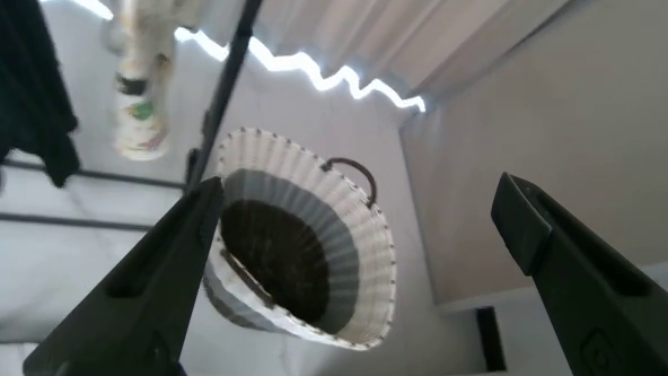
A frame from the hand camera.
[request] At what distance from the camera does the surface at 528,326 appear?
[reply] 121.1 centimeters
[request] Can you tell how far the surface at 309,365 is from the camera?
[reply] 108.0 centimeters
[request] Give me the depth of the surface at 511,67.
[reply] 129.0 centimeters
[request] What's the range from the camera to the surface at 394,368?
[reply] 119.9 centimeters
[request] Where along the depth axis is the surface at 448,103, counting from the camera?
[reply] 149.4 centimeters
